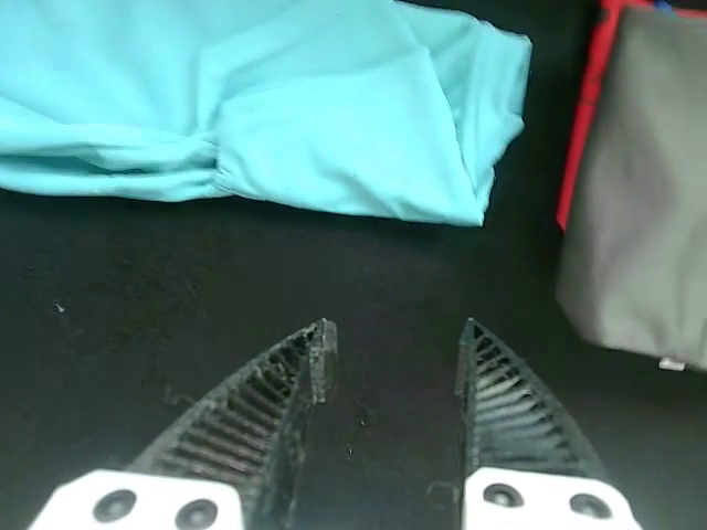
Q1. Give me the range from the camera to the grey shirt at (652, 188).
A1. 21.9 centimetres

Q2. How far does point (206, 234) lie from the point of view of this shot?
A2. 28.4 centimetres

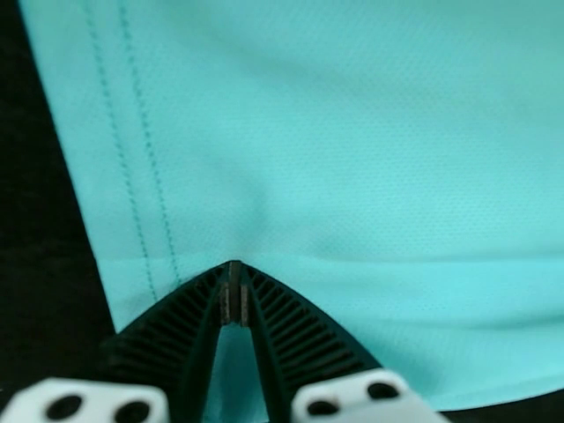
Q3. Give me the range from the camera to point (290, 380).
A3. 8.1 centimetres

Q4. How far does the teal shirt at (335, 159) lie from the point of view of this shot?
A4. 11.7 centimetres

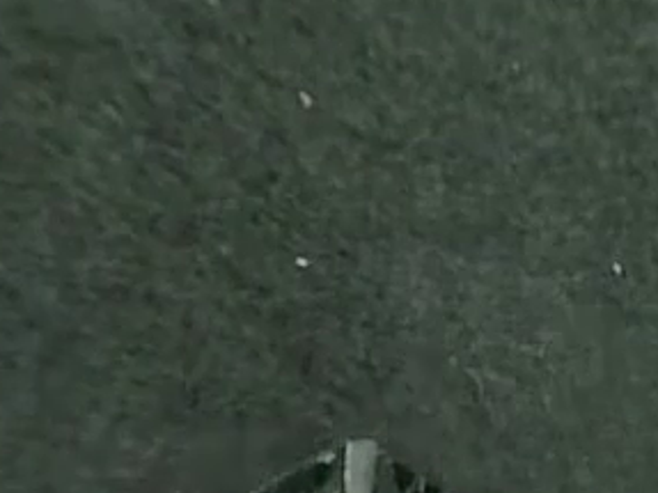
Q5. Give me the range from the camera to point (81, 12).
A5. 13.3 centimetres

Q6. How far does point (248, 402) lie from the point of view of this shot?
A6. 13.9 centimetres

